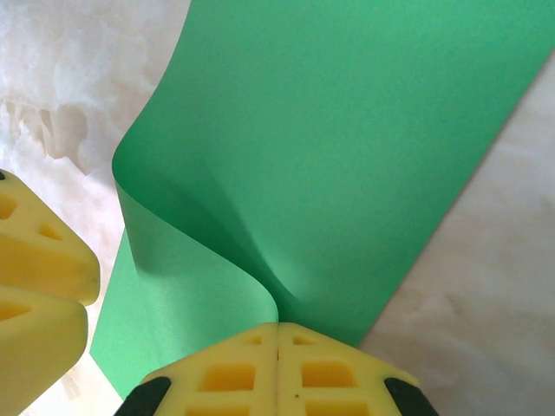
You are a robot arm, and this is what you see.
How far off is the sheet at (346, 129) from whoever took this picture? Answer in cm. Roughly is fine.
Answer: 8
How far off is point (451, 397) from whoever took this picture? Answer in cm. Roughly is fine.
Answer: 8
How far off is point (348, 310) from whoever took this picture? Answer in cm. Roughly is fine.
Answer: 9
